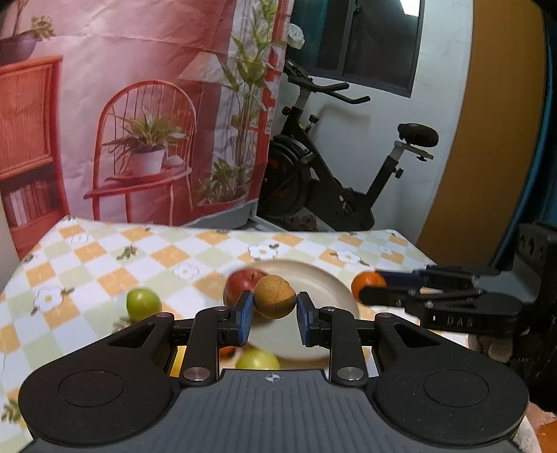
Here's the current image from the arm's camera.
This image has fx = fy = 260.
1. Let me check the distance from the spot at (312,251) to the spot at (220,43).
A: 869 millimetres
B: 1662 millimetres
A: 869 millimetres
2. Measure the spot at (89,237) to the spot at (322,130), straight line.
A: 1459 millimetres
B: 3019 millimetres
C: 705 millimetres
A: 1459 millimetres
3. Is the separation between the spot at (322,130) and the camera under 1100 millimetres?
A: No
B: Yes
A: No
4. What's the range from the camera to the spot at (89,237)?
A: 218 millimetres
B: 111 millimetres
C: 839 millimetres
D: 428 millimetres
D: 428 millimetres
5. How far is the spot at (356,81) to the spot at (447,132)?
A: 453 millimetres
B: 974 millimetres
C: 665 millimetres
C: 665 millimetres
